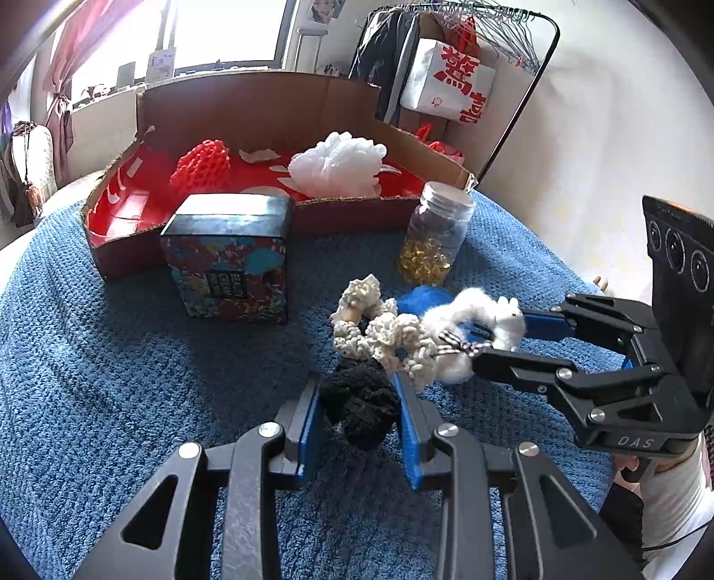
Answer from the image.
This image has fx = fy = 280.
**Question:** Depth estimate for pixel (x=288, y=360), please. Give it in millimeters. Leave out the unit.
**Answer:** 147

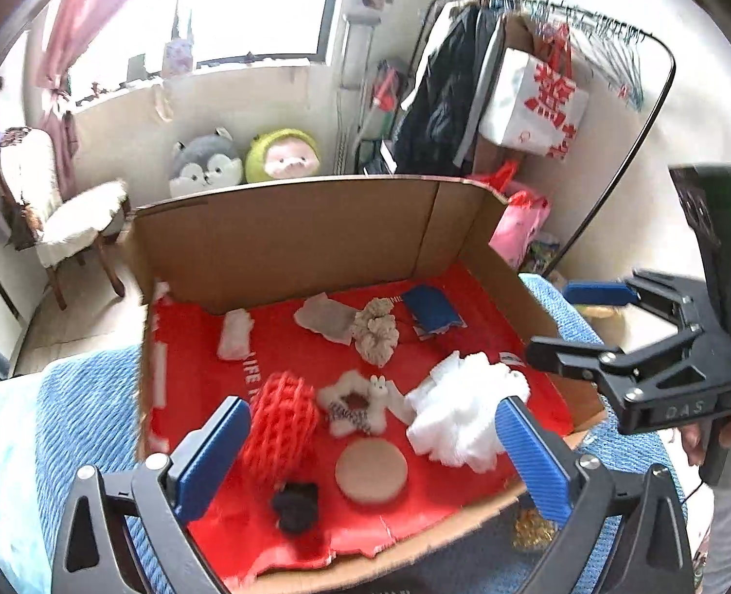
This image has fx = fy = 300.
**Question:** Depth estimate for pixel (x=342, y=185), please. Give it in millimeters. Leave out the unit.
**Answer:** 245

